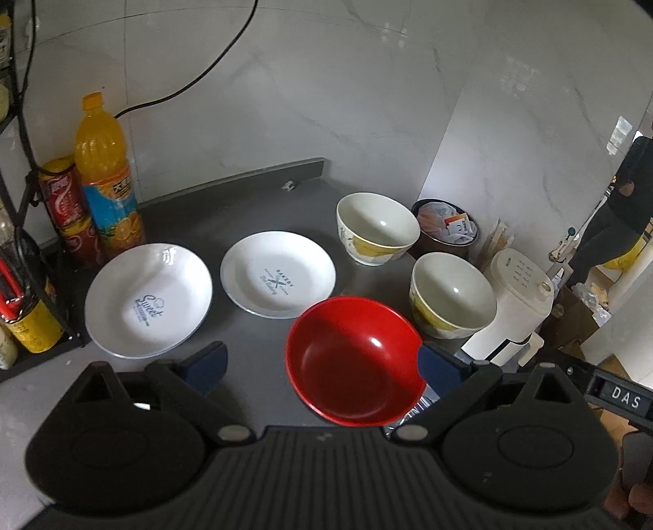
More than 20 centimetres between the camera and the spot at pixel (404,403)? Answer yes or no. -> Yes.
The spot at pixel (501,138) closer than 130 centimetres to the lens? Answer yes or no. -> Yes.
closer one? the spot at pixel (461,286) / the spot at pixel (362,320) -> The spot at pixel (362,320).
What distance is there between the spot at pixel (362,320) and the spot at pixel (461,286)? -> Roughly 20.8 centimetres.
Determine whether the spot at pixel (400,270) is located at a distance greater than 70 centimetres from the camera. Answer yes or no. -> No.
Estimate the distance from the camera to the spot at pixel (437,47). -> Roughly 61.2 centimetres.
